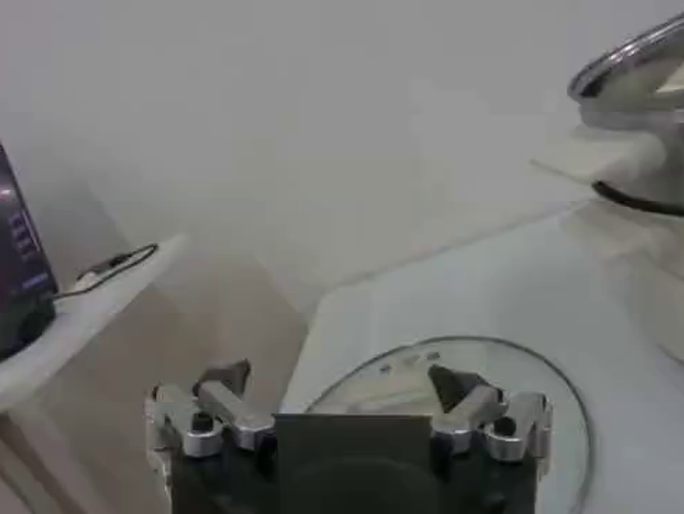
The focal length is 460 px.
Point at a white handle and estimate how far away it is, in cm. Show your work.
Position in the image: (598, 154)
Edges: (547, 151), (664, 162)
Apparent size = sqrt((664 - 547)^2 + (162 - 151)^2) = 118 px
Physical size ≈ 7.1 cm
Depth = focal length * physical size / apparent size = 460 * 7.1 / 118 = 27.7 cm
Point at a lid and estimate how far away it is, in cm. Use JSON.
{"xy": [387, 387], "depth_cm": 39.3}
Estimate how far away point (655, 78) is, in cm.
39.3
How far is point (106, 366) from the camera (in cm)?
100.1
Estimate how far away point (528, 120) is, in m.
0.634
